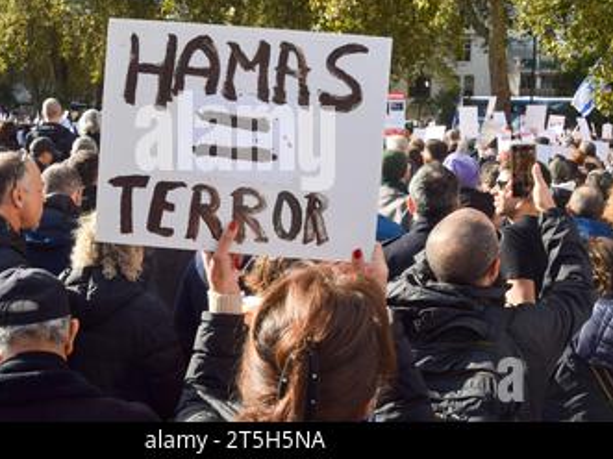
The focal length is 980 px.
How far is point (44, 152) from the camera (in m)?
7.641
